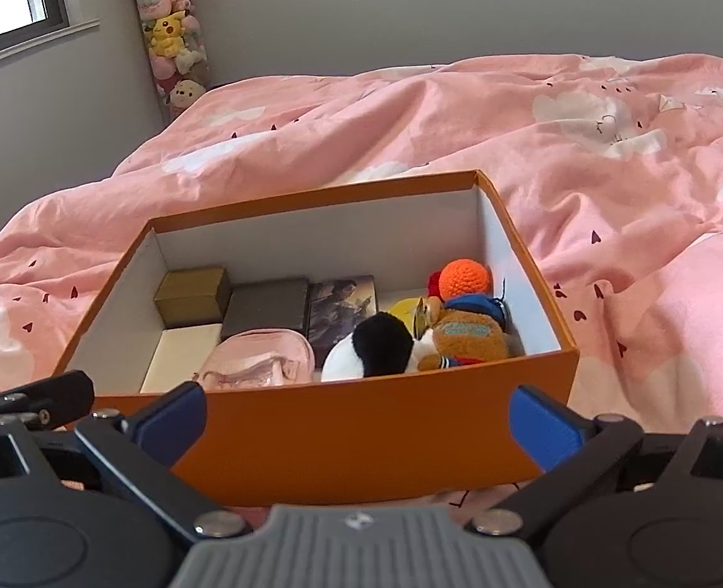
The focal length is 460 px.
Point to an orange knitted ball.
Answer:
(466, 279)

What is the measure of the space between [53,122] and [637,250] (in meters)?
1.80

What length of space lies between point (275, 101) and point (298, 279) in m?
0.67

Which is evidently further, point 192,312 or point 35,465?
point 192,312

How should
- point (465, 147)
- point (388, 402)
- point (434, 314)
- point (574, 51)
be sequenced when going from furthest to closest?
1. point (574, 51)
2. point (465, 147)
3. point (434, 314)
4. point (388, 402)

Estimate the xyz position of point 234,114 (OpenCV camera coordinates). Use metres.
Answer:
(-0.263, -0.370, 0.903)

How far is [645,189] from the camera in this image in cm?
48.8

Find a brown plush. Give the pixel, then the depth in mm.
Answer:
[466,333], 303 mm

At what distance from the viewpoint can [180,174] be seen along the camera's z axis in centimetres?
56.1

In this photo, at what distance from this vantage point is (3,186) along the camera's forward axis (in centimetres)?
119.3

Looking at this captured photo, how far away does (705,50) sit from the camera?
4.805 feet

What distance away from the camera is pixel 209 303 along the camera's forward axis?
0.39 metres

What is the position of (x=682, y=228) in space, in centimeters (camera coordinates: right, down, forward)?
(33.9, -6.5, 41.2)

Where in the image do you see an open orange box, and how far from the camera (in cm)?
(368,437), 23.6 cm

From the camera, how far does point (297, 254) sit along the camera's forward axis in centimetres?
41.8

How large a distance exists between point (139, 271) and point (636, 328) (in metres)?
0.40

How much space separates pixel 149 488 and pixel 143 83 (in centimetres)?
225.9

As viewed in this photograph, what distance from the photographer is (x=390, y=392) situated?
0.21m

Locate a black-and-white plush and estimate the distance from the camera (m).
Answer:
[377,345], 0.267 m

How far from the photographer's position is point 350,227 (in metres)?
0.40

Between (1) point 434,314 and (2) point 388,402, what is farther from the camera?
(1) point 434,314
